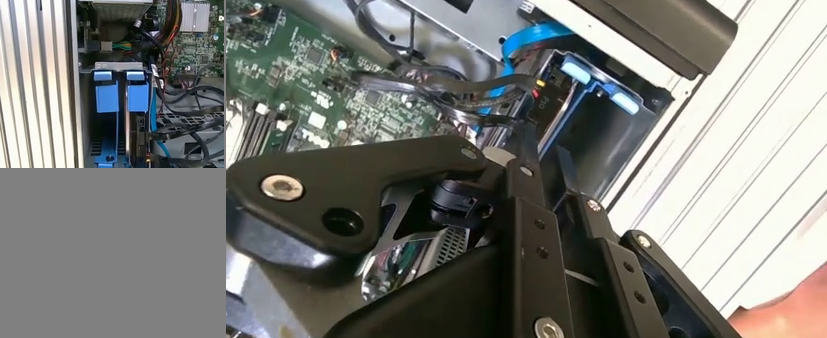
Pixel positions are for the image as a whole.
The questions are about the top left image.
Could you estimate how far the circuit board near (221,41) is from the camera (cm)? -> Roughly 33.5 cm from the viewpoint.
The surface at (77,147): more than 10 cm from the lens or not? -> Yes.
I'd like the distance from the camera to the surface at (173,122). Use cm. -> 31.3 cm from the camera.
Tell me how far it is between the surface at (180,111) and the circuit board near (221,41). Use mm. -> Estimated: 132 mm.
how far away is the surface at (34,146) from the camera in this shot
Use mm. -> Somewhere near 364 mm.
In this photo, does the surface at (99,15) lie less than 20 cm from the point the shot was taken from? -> No.
